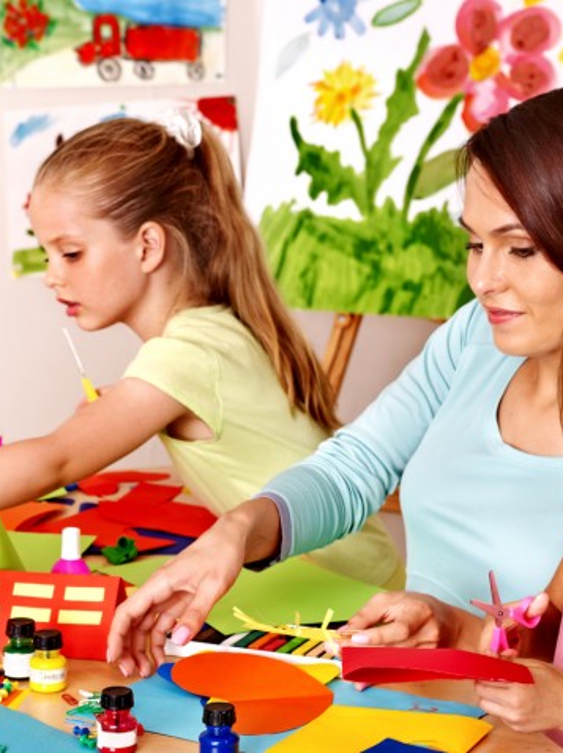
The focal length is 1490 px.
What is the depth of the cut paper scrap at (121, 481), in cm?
209.2
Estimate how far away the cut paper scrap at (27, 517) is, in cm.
186.6
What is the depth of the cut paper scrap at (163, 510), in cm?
189.2
